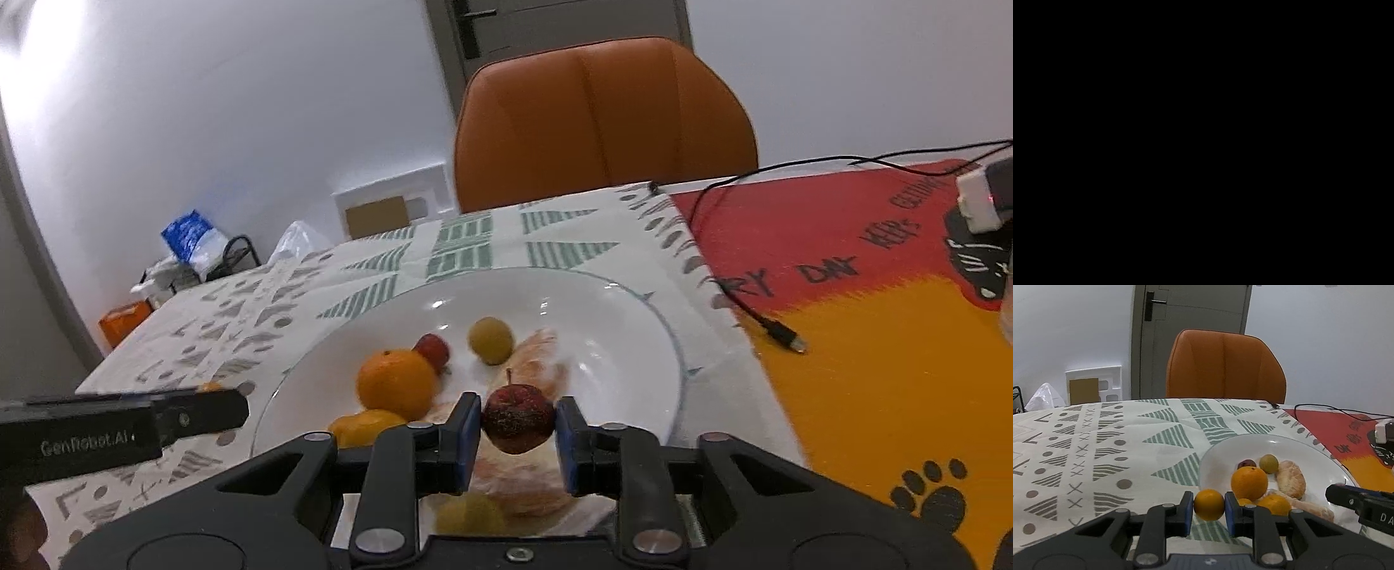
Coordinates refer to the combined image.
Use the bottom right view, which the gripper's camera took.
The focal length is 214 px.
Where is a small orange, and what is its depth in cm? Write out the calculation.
Position in the image: (1209, 504)
Endpoints: (1209, 489), (1209, 521)
Size in the image = 521 - 489 = 32 px
Actual size ≈ 2.1 cm
Depth = focal length × actual size / size in the image = 214 × 2.1 / 32 = 14.0 cm
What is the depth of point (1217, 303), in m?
1.405
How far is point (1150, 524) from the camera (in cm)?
8.1
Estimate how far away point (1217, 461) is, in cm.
26.6
